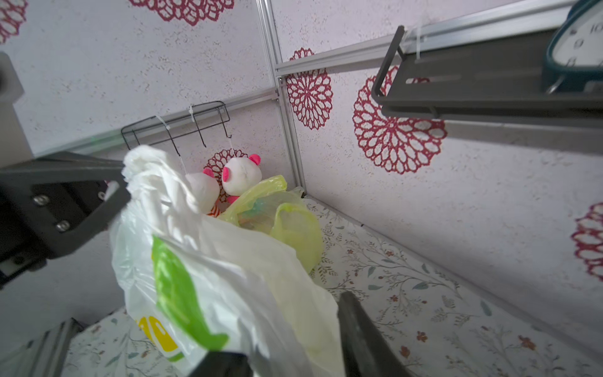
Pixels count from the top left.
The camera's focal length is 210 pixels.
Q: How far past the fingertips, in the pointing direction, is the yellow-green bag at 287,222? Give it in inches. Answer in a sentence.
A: Counting only the direction the gripper points, the yellow-green bag at 287,222 is ahead of the jaw tips by 10.5 inches.
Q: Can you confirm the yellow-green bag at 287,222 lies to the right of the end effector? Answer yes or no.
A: no
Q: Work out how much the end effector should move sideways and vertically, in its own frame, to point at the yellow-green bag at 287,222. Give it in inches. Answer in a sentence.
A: In the gripper's own frame, pointing the fingers straight at the yellow-green bag at 287,222 calls for a shift of 0.9 inches left and 5.9 inches down.
